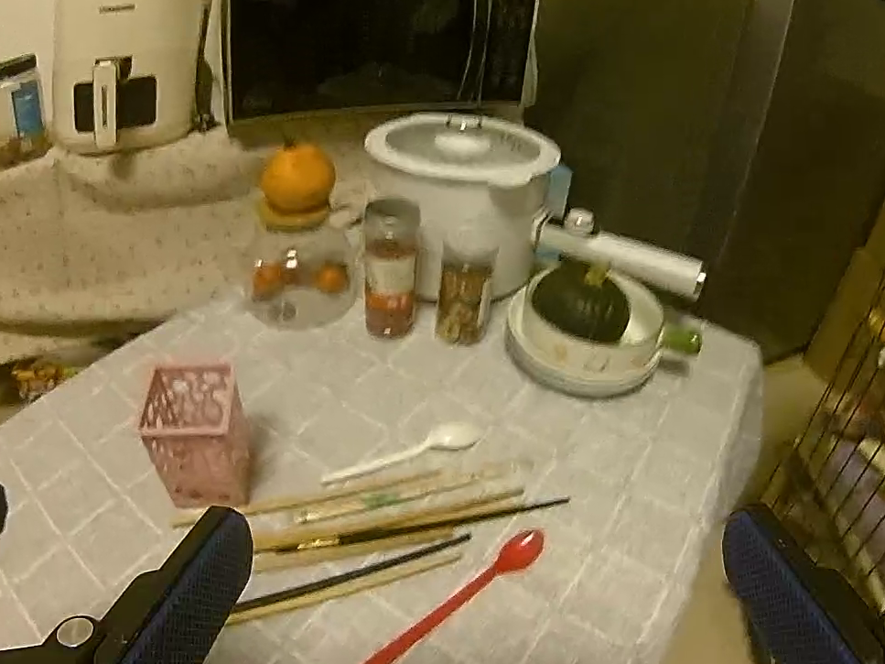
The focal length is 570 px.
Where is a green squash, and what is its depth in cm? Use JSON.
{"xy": [577, 297], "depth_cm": 55.3}
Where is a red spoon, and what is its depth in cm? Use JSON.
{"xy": [525, 545], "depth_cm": 42.8}
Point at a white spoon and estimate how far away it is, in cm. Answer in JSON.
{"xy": [454, 438], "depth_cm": 51.3}
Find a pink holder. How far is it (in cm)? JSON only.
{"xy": [185, 462], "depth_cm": 37.5}
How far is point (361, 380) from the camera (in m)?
0.57
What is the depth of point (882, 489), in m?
0.43
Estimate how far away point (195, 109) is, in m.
0.71
